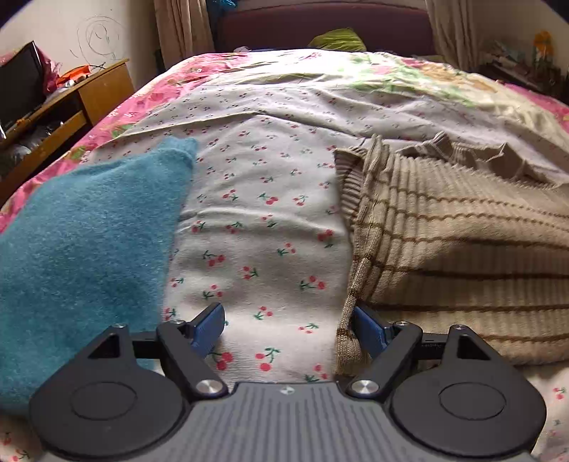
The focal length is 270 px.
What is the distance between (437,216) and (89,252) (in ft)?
0.870

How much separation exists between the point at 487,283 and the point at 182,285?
0.237 m

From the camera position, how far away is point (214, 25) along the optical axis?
58.96 inches

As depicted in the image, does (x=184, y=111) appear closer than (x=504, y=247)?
No

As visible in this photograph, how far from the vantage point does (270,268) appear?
198 millimetres

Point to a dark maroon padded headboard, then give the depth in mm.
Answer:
[320, 26], 1405 mm

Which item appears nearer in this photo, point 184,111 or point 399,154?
point 399,154

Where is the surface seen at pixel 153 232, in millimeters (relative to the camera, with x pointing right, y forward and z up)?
(-103, 187, 11)

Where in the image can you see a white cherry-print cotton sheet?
(270, 227)

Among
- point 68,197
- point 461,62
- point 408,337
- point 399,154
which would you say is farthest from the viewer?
point 461,62

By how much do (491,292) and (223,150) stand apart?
31.1 centimetres

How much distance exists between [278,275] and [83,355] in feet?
0.480

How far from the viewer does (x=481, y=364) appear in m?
0.059

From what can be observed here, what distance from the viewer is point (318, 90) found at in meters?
0.427

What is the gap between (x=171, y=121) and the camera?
1.255 ft

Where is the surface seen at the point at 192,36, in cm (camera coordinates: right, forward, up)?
(-72.8, 147.0, 162.5)

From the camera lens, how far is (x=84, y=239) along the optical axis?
0.150 m

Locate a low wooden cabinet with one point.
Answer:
(89,92)

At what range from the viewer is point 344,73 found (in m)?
0.569

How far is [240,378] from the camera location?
131mm

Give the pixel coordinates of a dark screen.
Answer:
(19, 85)
